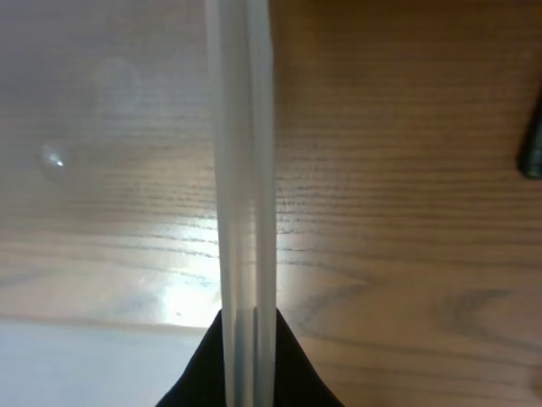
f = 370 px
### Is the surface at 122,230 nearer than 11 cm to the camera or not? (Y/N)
N.

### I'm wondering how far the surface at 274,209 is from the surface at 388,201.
5.8 cm.

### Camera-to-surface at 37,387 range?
27.1 cm.

